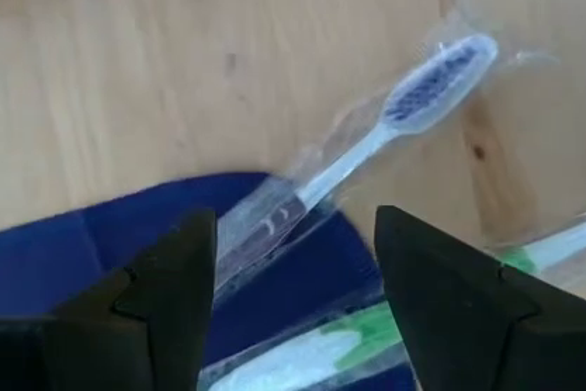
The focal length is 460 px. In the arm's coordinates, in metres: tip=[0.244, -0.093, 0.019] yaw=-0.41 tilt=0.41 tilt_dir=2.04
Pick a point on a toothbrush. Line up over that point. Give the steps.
Toothbrush: at (433, 89)
Spot straight below the gripper: (314, 199)
Gap right in the picture ≈ 0.033 m
Gap up in the picture ≈ 0.033 m
Picture right, in the arm's axes = (cos(yaw), sin(yaw)) = (cos(-0.41), sin(-0.41)) = (0.917, -0.399)
Picture up, in the arm's axes = (-sin(yaw), cos(yaw)) = (0.399, 0.917)
Move = gap right × picture right + gap up × picture up = 0.033 × (0.917, -0.399) + 0.033 × (0.399, 0.917) = (0.043, 0.017) m
Target = tip + move = (0.244, -0.093) + (0.043, 0.017) = (0.287, -0.076) m
Distance to move = √(0.043² + 0.017²) = 0.046 m
Lined up already (within 0.02 m)? 0.046 ≥ 0.02, so no
